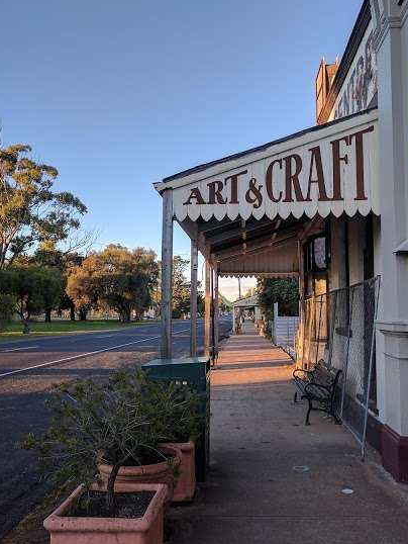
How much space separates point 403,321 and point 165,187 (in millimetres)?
2968

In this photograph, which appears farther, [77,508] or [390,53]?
[390,53]

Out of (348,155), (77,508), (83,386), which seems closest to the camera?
(77,508)

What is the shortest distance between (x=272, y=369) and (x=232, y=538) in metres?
11.6

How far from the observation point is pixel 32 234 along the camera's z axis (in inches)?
1945

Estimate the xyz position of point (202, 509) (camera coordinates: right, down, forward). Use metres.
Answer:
(-0.01, 2.00, 4.68)

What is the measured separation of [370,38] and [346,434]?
508 cm

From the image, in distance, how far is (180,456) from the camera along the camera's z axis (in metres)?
4.42

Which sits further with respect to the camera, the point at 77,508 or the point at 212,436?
the point at 212,436

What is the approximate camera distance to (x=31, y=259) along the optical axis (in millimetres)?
57439

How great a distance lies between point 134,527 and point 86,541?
0.96 feet

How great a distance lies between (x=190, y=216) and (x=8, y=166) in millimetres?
45630

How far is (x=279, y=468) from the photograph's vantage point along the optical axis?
19.2ft

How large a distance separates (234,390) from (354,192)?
661cm

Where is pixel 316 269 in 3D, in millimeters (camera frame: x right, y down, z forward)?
(2761, -62, 13537)

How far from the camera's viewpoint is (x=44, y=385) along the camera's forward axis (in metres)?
12.5

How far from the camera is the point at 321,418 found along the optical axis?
8.62 m

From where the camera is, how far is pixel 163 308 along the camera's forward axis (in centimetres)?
635

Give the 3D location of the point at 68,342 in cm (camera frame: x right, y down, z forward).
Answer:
(-731, 378, 2978)

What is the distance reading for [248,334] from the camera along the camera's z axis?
3997cm

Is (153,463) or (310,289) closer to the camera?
(153,463)

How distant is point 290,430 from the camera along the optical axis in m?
7.76

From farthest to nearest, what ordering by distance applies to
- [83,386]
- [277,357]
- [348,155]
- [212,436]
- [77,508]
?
[277,357] > [212,436] > [348,155] > [83,386] > [77,508]
